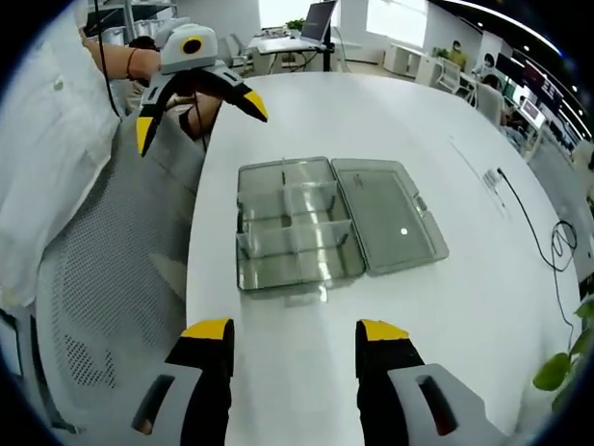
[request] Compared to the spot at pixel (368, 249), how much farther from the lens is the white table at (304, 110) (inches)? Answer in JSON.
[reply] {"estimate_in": 9.1}
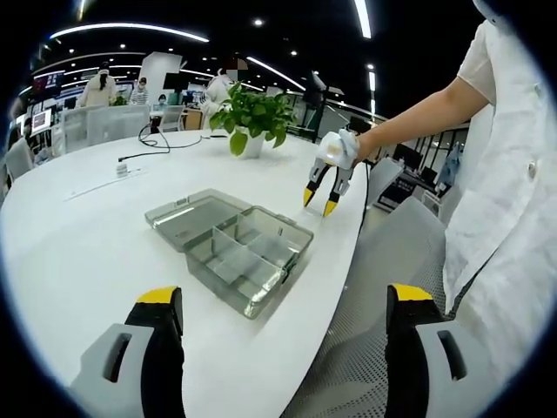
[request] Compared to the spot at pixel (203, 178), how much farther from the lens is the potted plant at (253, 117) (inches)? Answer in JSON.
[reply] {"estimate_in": 6.4}
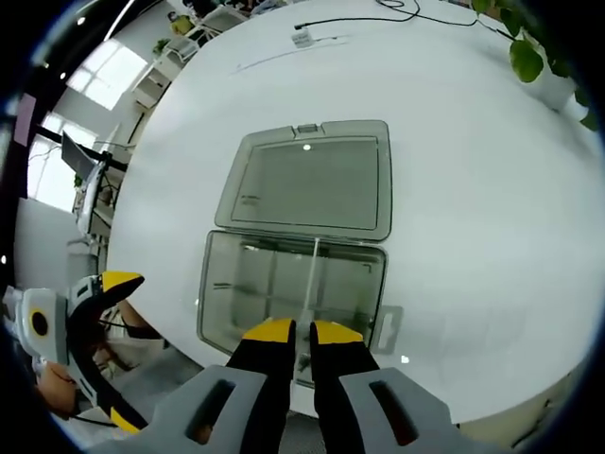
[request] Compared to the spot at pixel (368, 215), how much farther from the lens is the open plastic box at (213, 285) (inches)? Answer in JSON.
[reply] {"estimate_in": 1.4}
